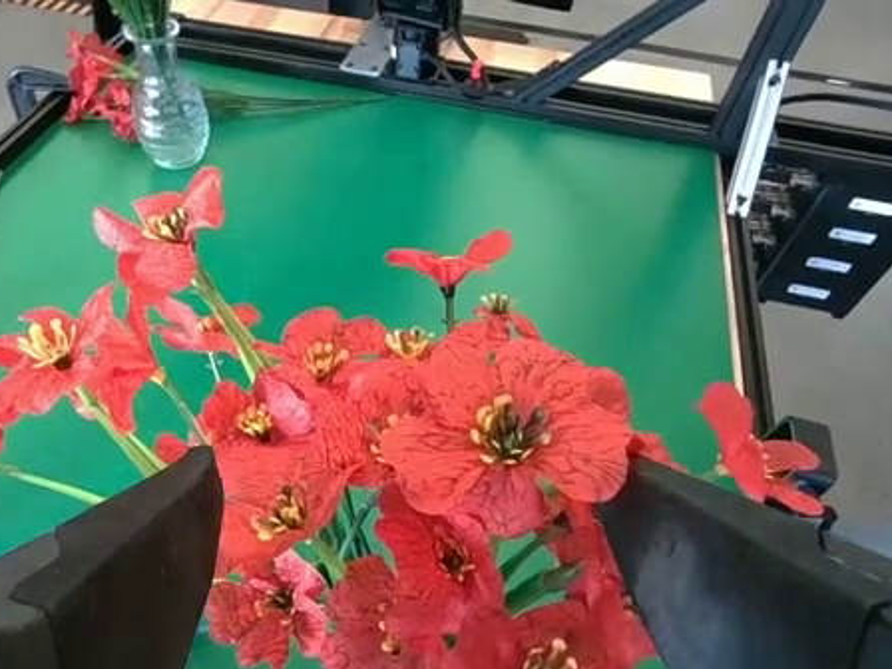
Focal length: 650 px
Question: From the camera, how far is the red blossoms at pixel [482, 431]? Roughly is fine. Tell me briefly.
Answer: 4 inches, roughly.

